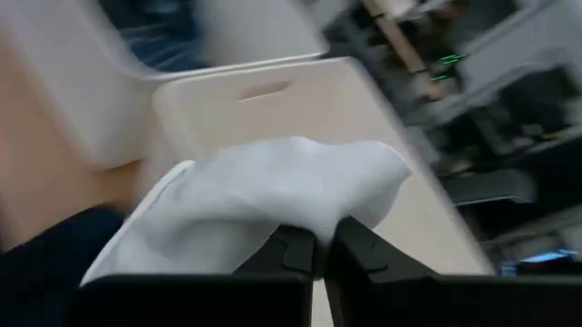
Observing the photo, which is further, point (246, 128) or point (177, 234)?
point (246, 128)

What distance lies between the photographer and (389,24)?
10.006 feet

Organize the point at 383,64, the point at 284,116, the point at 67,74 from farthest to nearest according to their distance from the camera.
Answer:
the point at 383,64 → the point at 284,116 → the point at 67,74

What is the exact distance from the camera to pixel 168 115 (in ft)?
0.780

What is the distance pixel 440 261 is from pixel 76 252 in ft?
1.565

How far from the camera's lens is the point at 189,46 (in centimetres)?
42.6

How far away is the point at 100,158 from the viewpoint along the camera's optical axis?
32.3 cm

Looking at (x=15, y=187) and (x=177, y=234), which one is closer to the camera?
(x=177, y=234)

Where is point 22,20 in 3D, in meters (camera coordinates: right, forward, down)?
(-0.265, 0.286, -0.141)

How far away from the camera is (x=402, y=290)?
0.048 meters

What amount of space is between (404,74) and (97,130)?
10.882 feet

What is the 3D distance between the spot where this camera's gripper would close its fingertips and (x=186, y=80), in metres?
0.204

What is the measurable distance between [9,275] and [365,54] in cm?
334.5

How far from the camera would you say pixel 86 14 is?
0.751 feet

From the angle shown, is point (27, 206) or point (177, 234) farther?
point (27, 206)

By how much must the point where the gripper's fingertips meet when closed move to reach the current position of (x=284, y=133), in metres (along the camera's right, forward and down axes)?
(-0.021, 0.272, -0.058)

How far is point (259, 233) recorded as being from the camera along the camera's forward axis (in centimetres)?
10.2

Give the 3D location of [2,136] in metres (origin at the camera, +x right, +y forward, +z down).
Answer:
(-0.325, 0.326, -0.030)

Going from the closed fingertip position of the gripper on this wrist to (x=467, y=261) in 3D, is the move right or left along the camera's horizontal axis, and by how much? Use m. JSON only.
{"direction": "right", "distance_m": 0.256}

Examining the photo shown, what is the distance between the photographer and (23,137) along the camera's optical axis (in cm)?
33.9

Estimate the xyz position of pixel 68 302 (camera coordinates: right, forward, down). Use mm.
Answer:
(-199, 258, 124)

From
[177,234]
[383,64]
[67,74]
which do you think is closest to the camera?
[177,234]

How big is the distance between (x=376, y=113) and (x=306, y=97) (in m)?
0.112

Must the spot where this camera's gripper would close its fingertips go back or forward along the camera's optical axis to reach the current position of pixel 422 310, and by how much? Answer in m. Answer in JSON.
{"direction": "back", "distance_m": 0.066}

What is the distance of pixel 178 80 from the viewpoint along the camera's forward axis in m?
0.254

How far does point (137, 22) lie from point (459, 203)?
124.4 cm

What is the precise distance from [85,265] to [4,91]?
246mm
